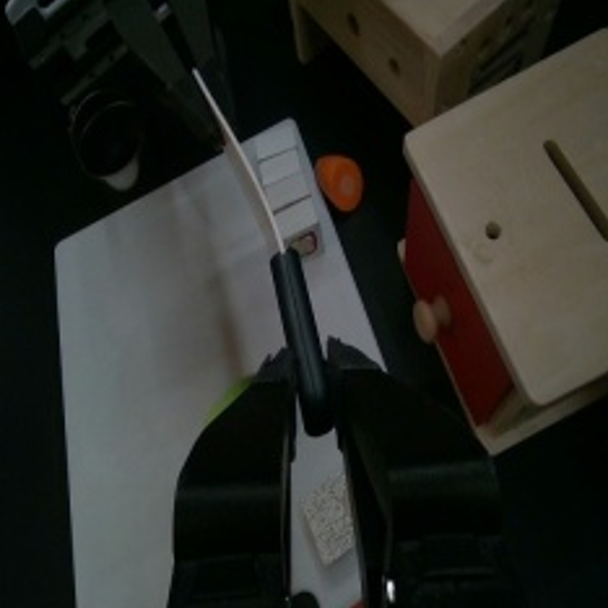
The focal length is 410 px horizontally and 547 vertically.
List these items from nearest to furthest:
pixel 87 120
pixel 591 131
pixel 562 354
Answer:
pixel 562 354 < pixel 591 131 < pixel 87 120

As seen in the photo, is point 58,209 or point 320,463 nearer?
point 320,463

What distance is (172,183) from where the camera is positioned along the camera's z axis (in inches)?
16.15

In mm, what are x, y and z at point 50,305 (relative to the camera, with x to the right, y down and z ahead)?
(-247, 1, 389)

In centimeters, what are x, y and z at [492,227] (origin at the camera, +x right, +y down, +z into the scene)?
(10.9, -3.3, 23.9)

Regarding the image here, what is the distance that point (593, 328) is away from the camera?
0.208 meters

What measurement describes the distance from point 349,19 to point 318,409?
0.291 meters

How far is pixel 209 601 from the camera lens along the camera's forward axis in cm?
6.7

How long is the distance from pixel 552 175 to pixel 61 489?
1.291ft

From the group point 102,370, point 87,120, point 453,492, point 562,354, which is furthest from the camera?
point 87,120

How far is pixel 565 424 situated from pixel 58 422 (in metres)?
0.402

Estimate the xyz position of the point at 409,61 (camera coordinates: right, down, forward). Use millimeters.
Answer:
(73, -127, 288)

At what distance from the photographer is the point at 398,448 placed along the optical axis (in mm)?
79

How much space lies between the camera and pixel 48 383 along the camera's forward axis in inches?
14.20

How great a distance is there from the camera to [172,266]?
1.240ft

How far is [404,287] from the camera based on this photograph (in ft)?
1.121

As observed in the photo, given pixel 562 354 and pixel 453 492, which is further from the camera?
pixel 562 354

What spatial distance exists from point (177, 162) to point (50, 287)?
0.515 feet

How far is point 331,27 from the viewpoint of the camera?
0.364m

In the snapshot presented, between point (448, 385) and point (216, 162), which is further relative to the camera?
point (216, 162)

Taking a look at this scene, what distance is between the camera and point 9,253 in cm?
42.1

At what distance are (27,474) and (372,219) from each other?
0.339 m

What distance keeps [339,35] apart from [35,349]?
0.352 m
